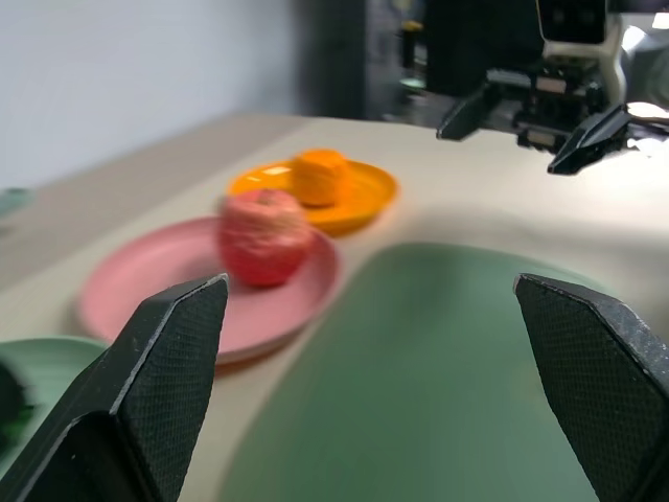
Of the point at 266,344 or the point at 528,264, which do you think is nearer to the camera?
the point at 266,344

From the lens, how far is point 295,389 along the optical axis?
242 millimetres

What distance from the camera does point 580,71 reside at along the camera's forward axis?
281 mm

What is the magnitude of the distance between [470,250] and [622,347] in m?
0.314

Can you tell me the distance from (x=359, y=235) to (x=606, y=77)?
0.233m

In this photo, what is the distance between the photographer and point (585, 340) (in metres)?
0.073

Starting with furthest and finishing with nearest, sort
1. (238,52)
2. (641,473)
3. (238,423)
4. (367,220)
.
1. (238,52)
2. (367,220)
3. (238,423)
4. (641,473)

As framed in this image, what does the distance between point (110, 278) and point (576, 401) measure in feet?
1.118

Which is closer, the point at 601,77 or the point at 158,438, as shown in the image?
the point at 158,438

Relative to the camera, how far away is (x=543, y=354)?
90mm

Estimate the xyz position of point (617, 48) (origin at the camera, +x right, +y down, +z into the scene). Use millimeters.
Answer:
(188, -137, 271)

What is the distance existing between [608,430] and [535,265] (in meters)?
0.307

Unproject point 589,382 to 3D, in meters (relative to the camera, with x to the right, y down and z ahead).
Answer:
(0.045, 0.023, 0.073)

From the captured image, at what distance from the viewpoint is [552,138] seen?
0.296m

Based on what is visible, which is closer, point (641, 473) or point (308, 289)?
point (641, 473)

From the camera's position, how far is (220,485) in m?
0.192

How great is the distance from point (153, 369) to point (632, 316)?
8.1cm

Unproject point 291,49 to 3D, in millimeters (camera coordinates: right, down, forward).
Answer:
(-112, -519, 1042)

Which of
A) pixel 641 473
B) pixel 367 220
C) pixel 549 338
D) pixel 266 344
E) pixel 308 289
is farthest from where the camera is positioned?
pixel 367 220

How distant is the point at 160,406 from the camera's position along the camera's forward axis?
0.066m

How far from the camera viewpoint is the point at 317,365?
0.258 meters

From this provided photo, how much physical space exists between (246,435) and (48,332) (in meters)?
0.171

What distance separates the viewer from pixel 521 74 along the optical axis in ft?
0.973
